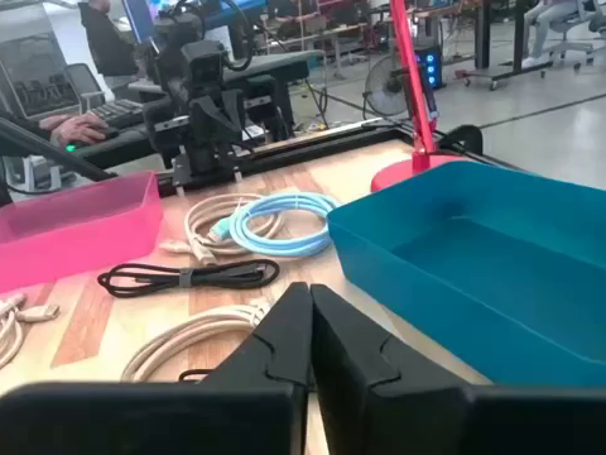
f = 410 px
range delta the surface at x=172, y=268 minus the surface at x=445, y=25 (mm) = -4934
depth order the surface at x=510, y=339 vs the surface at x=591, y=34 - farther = surface at x=591, y=34
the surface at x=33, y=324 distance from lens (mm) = 432
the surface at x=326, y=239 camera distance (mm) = 462
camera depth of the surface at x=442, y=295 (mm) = 299
